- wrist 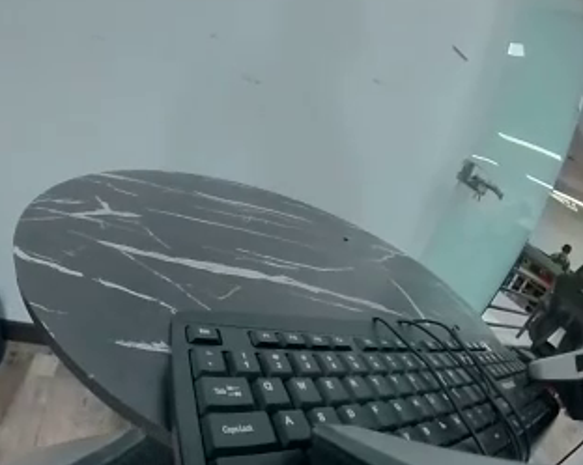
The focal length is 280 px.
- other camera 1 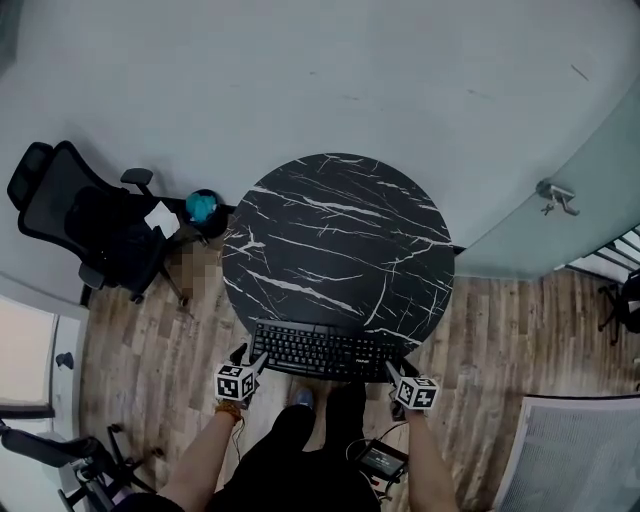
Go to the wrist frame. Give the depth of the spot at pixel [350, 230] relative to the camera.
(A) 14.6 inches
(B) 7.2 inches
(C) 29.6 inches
(C) 29.6 inches
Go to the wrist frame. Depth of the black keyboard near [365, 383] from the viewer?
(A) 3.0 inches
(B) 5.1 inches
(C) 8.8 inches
(B) 5.1 inches
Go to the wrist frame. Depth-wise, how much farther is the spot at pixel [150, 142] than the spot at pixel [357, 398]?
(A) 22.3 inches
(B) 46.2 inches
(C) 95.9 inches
(A) 22.3 inches
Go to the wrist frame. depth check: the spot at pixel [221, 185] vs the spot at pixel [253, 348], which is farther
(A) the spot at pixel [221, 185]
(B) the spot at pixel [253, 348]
(A) the spot at pixel [221, 185]
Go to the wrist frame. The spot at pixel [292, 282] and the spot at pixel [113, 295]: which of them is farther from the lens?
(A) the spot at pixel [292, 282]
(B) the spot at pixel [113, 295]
(A) the spot at pixel [292, 282]
